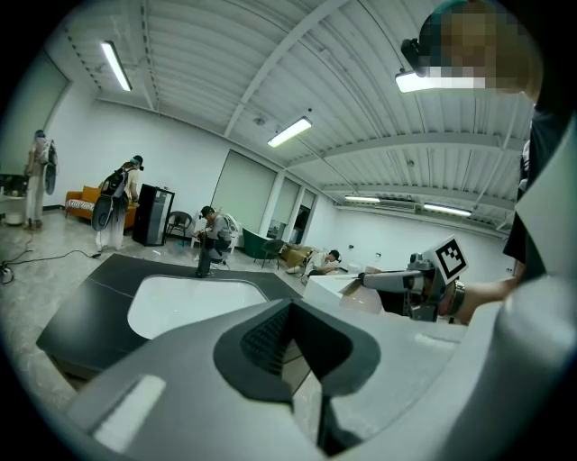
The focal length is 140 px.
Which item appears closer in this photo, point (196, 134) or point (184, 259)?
point (184, 259)

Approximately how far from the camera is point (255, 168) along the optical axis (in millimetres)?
3564

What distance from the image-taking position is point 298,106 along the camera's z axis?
1.64 meters

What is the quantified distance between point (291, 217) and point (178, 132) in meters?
3.88

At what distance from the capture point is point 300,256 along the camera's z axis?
3245mm

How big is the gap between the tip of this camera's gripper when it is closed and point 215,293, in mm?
491

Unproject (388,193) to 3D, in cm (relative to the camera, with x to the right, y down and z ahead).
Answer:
(251.1, -100.2, 296.5)

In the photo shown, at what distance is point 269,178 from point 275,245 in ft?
6.79

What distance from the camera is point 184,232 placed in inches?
98.85

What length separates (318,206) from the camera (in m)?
4.58

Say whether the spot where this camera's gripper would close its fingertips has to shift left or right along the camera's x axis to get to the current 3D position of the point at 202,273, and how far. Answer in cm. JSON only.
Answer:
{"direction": "left", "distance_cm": 36.3}

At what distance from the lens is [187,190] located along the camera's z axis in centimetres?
265.1

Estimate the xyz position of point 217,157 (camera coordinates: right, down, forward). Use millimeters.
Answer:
(-1778, -1864, 2887)

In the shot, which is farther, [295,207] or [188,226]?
[295,207]

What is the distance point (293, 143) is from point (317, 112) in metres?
1.11

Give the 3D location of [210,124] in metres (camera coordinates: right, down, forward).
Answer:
(-1.818, -2.480, 2.380)

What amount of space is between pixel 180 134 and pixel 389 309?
4118 mm

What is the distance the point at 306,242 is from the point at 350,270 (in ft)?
5.86

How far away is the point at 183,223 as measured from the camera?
2563mm

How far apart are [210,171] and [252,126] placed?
4.769ft

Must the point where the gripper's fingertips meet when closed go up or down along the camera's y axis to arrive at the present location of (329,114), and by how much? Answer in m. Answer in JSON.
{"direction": "up", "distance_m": 1.844}

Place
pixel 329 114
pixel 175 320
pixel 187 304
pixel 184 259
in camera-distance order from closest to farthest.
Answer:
1. pixel 175 320
2. pixel 187 304
3. pixel 329 114
4. pixel 184 259

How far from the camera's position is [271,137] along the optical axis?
8.759 ft

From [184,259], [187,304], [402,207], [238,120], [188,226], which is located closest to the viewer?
[187,304]

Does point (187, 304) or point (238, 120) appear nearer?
point (187, 304)

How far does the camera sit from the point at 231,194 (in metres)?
3.34

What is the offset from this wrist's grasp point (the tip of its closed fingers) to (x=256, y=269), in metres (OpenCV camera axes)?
(-0.679, 0.707, 2.548)
